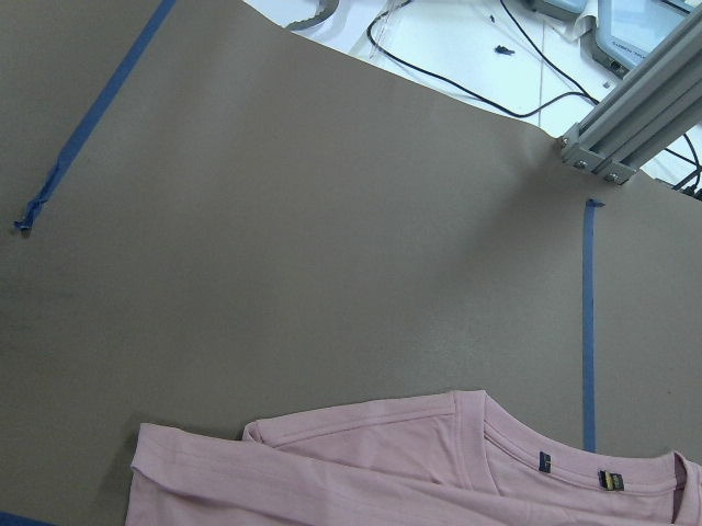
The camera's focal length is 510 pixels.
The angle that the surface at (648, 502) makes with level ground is 0 deg.
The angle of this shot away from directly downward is 30 deg.
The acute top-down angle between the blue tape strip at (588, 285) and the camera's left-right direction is 76 deg.
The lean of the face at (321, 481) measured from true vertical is 89 deg.
